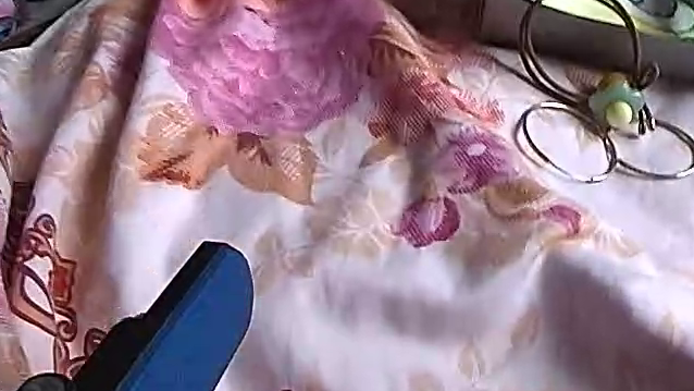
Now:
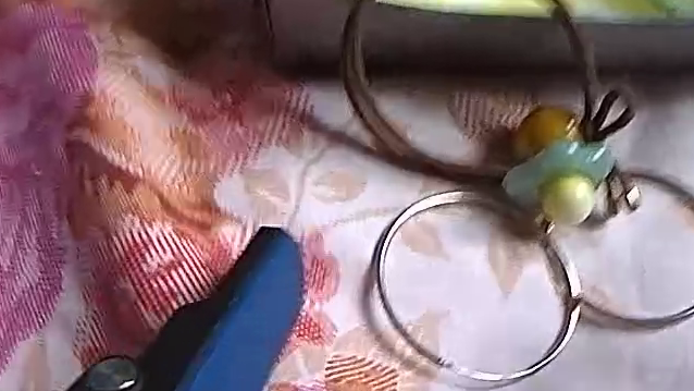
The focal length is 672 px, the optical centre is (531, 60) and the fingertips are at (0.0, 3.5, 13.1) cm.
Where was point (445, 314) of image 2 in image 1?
[552, 148]
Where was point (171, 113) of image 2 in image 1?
[420, 45]
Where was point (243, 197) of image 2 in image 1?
[461, 80]
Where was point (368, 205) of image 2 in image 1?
[521, 98]
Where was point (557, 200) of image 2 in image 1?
[614, 114]
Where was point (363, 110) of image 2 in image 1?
[526, 58]
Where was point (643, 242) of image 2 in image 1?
[655, 147]
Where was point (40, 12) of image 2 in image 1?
out of view
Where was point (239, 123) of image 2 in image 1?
[458, 56]
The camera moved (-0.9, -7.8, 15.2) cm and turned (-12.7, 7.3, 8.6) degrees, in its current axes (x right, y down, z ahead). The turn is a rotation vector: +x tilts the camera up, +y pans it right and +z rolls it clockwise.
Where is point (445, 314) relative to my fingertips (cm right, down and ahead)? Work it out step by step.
Same point in image 1: (552, 148)
Lens distortion: noticeable, but triangulation still works here
Without the rotation = (552, 148) rotated by (12.7, -7.3, -8.6) degrees = (468, 1)
Shift in y = 1 - 314 = -313 px
Pixels from centre = 1 - 60 = -59 px
Depth = (focal length · move down - pixels from centre · move ahead) / shift = (672 · (-7.8) - (-59) · 15.2) / (-313) = (-5241.6 - (-896.8)) / (-313) = -4344.8 / (-313) = 13.9 cm
Right of the camera ≈ -1.9 cm
Down from the camera ≈ 5.6 cm
From the fingertips = (right, down, depth) - fingertips = (-1.9, 5.6, 13.9) - (0.0, 3.5, 13.1) = (-1.9, 2.1, 0.8) cm
Between the fingers? no
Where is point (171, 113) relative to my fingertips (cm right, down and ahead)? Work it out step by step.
Same point in image 1: (420, 45)
Lens distortion: noticeable, but triangulation still works here
Without the rotation = (420, 45) rotated by (12.7, -7.3, -8.6) degrees = (313, -85)
Shift in y = -85 - 113 = -198 px
Pixels from centre = -85 - 60 = -145 px
Depth = (focal length · move down - pixels from centre · move ahead) / shift = (672 · (-7.8) - (-145) · 15.2) / (-198) = (-5241.6 - (-2204)) / (-198) = -3037.6 / (-198) = 15.3 cm
Right of the camera ≈ -9.1 cm
Down from the camera ≈ 1.4 cm
From the fingertips = (right, down, depth) - fingertips = (-9.1, 1.4, 15.3) - (0.0, 3.5, 13.1) = (-9.1, -2.1, 2.2) cm
Between the fingers? no
